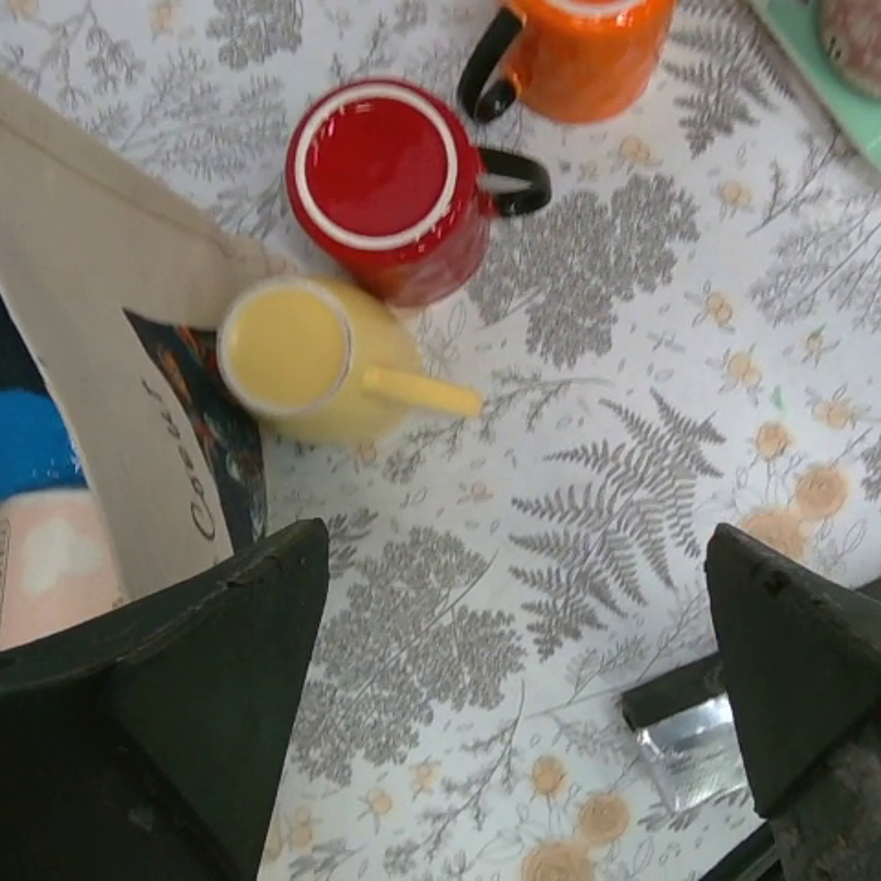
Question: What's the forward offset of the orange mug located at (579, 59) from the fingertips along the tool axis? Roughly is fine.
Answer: 10 inches

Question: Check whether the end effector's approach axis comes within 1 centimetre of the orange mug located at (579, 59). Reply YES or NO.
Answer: NO

